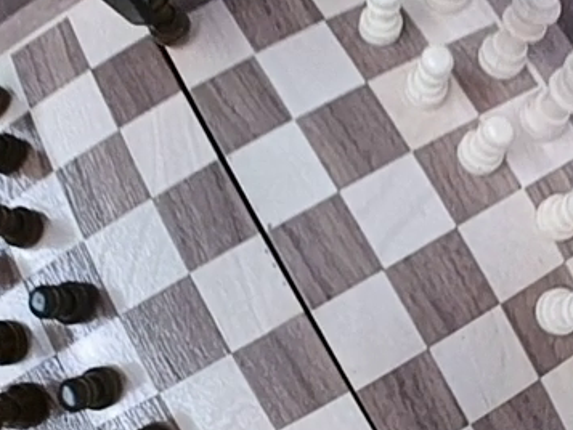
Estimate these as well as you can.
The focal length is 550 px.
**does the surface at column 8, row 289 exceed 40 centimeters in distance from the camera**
nope

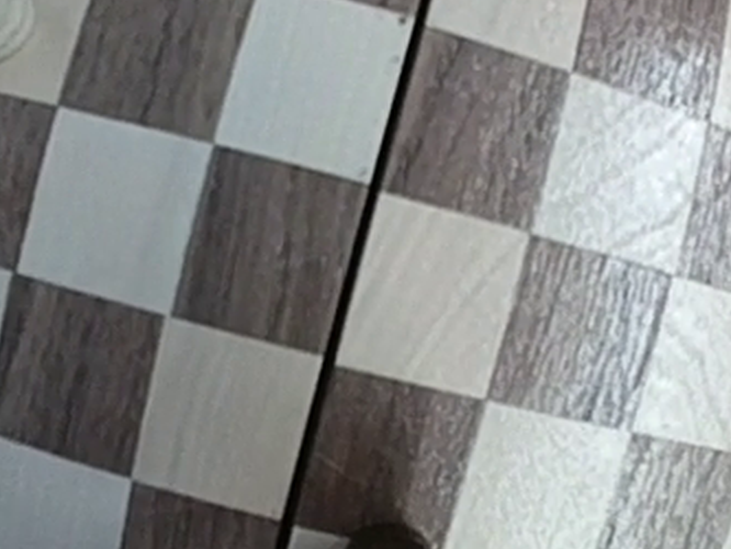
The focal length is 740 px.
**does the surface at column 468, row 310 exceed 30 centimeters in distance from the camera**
nope

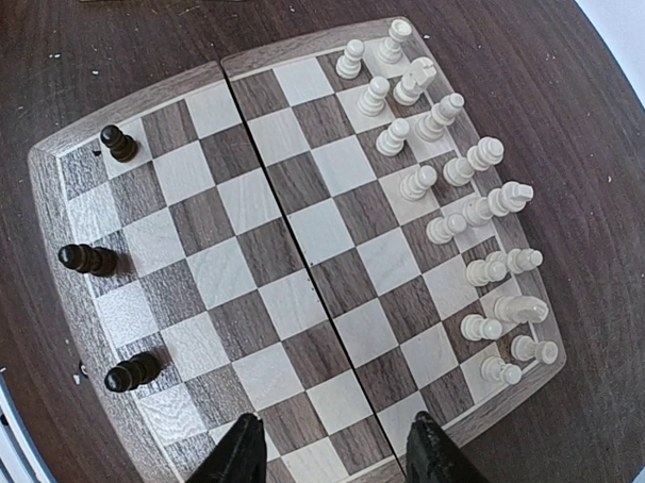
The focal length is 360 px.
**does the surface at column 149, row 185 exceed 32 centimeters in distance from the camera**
nope

